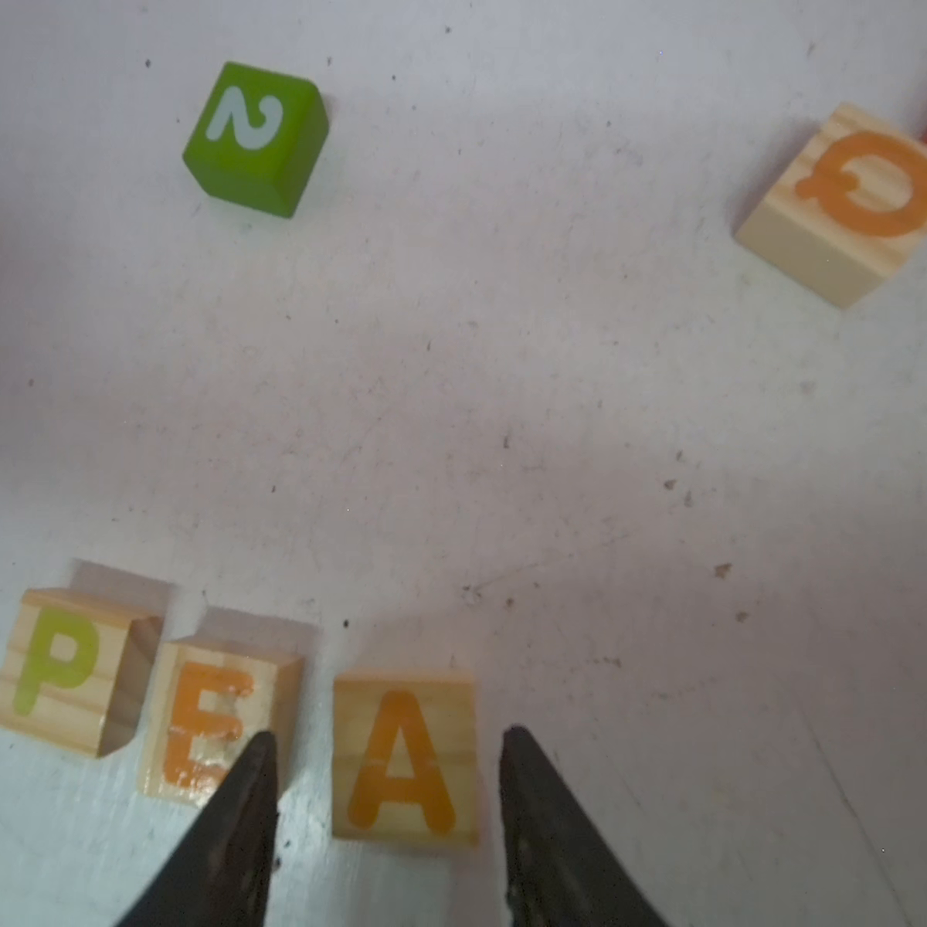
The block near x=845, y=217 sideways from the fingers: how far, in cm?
Right 9.8 cm.
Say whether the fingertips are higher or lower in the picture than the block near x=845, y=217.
Lower.
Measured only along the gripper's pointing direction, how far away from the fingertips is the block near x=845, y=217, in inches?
About 2.5 in.
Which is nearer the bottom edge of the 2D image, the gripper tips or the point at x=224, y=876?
The point at x=224, y=876.
